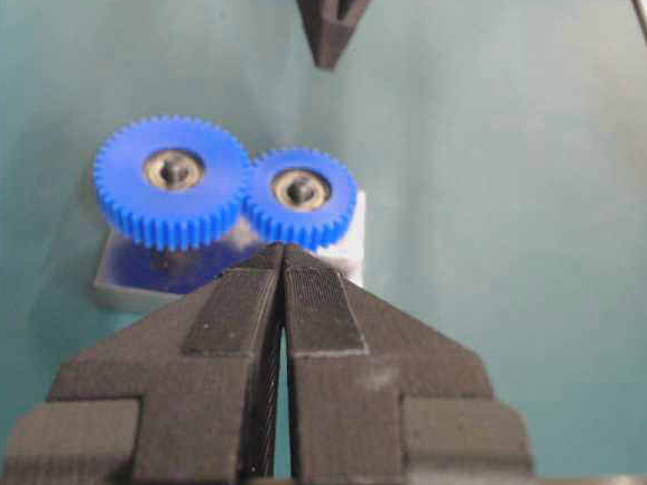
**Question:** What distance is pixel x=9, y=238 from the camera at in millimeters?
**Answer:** 403 mm.

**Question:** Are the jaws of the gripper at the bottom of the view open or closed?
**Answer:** Closed, or very nearly so

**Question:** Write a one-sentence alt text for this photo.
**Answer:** A dark gripper reaches toward two blue gears mounted on a metal block on a green surface.

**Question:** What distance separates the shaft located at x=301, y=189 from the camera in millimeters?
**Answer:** 370 mm.

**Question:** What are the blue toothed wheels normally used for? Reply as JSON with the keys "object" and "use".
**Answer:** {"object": "gears", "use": "transmitting rotation between shafts"}

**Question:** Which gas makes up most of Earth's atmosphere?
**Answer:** Nitrogen makes up most of Earth's atmosphere.

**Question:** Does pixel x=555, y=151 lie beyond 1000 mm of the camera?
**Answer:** Nope.

